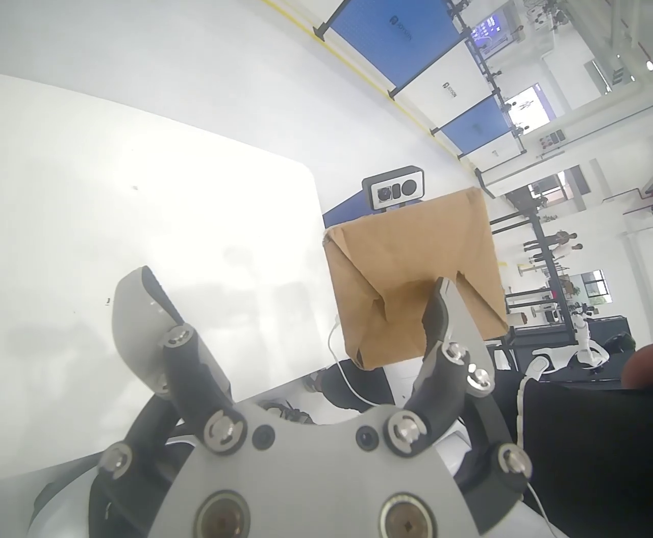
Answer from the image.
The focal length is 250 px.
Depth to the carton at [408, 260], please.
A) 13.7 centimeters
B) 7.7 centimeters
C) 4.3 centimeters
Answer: A
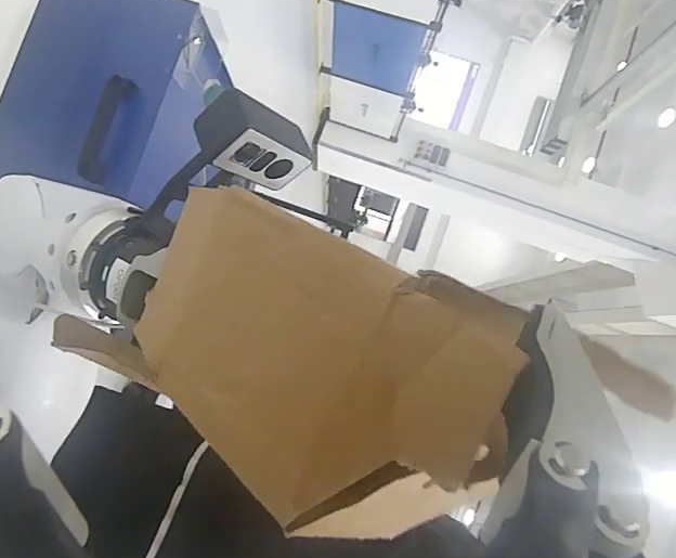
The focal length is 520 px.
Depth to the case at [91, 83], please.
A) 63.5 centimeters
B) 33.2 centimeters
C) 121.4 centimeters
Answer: A
